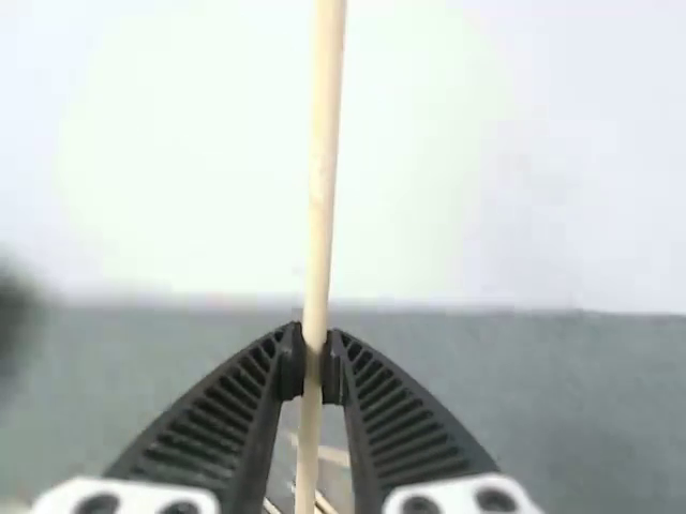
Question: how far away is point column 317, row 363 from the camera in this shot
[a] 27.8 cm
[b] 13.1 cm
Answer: b

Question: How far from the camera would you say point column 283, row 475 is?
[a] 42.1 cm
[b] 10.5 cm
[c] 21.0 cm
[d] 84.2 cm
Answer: a

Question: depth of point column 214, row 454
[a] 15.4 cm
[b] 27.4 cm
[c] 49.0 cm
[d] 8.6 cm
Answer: d

